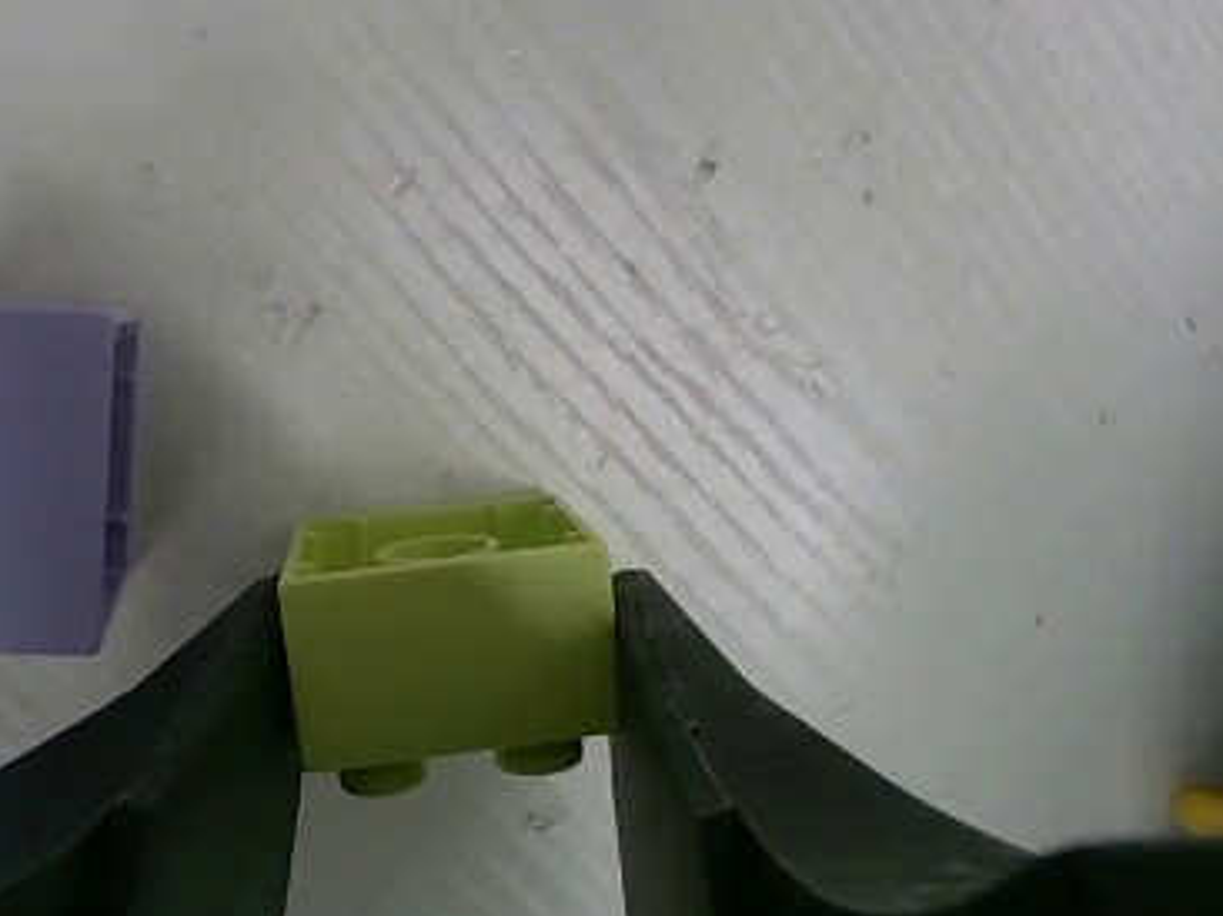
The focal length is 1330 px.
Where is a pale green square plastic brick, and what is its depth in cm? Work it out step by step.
Pixel: (446, 626)
Edge pixels: (290, 663), (613, 628)
Size in the image = sqrt((613 - 290)^2 + (663 - 628)^2) = 325 px
Physical size: about 3.1 cm
Distance = focal length * physical size / size in the image = 1330 * 3.1 / 325 = 12.7 cm
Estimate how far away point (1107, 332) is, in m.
0.17
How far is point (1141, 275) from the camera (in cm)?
17.3
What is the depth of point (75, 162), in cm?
14.5
